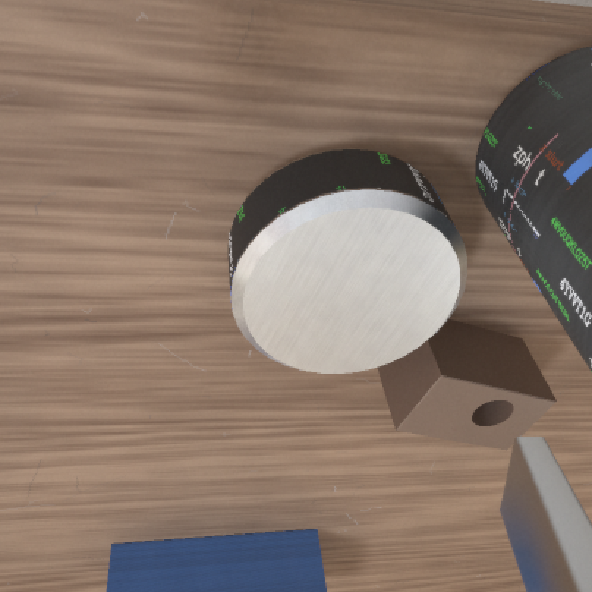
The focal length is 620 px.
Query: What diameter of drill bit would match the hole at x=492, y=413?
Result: 1.8 centimeters
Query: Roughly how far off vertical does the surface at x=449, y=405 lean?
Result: 90°
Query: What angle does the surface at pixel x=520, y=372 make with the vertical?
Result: 0°
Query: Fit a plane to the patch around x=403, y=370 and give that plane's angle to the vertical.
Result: 0°
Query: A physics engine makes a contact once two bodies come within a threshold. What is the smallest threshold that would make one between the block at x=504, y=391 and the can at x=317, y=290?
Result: 1.3 centimeters
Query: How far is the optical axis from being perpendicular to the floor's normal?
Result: 48°
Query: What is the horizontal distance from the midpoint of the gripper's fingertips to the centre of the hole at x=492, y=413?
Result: 16.5 centimeters
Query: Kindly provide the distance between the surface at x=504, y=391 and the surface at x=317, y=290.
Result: 10.1 centimeters
